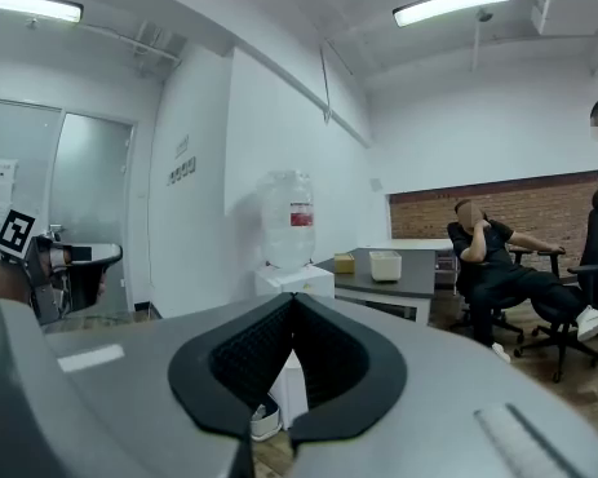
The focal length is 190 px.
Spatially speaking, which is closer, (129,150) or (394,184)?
(129,150)

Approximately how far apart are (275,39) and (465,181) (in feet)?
8.540

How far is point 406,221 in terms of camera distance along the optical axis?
2.587 metres

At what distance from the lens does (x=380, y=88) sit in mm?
2307

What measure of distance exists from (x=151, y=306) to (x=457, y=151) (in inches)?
169.44

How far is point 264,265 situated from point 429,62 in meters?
3.097

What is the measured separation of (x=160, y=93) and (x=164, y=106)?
2.077 ft

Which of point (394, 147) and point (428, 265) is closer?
point (428, 265)

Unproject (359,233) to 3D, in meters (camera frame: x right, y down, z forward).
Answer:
(0.684, -0.055, 2.158)

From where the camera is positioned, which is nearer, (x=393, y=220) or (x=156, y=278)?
(x=156, y=278)

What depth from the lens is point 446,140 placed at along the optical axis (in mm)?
1976

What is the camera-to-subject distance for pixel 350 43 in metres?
1.607

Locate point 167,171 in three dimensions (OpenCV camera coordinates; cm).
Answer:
(-114.3, -54.5, 141.9)

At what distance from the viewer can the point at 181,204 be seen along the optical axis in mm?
1193

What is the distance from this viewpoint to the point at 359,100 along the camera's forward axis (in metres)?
2.226

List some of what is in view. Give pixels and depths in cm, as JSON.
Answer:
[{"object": "tan box", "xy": [345, 264], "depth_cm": 117.0}, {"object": "cream box", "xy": [385, 266], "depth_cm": 92.6}]

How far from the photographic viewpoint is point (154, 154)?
70.91 inches

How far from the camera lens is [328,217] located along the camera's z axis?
1609mm
